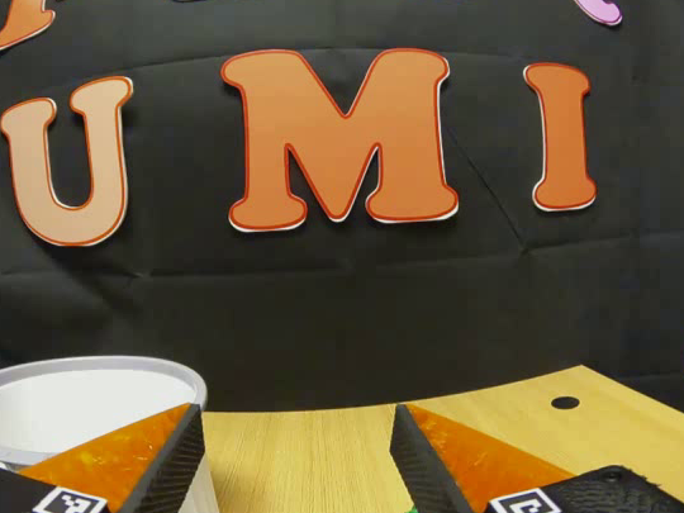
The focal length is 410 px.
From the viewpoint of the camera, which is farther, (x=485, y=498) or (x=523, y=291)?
(x=523, y=291)

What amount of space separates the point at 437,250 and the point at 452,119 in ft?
0.754

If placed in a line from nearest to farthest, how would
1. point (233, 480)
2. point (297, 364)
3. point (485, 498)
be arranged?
point (485, 498) < point (233, 480) < point (297, 364)

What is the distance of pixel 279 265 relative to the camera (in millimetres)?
597

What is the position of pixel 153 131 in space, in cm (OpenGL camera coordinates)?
(-27.8, 21.0, -52.9)

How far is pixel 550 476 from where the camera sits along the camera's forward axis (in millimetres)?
84

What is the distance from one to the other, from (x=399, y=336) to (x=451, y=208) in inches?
9.63

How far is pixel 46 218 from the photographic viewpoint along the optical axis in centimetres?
53.4

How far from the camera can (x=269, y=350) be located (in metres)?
0.628

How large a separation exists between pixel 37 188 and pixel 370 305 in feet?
1.940

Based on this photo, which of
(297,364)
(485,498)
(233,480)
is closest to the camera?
(485,498)

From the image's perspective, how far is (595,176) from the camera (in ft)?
2.050

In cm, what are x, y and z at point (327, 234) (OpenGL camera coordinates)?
(-2.1, 3.6, -59.5)

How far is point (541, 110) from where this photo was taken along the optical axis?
59.0 centimetres

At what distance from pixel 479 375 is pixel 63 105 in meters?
0.891

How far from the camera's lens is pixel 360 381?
26.03 inches

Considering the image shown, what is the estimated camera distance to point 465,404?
2.144ft

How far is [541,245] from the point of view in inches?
24.96

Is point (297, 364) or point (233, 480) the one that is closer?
point (233, 480)

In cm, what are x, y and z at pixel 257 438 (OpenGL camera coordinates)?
(-12.5, -33.5, -58.1)

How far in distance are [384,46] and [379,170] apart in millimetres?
222

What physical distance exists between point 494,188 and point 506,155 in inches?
2.52
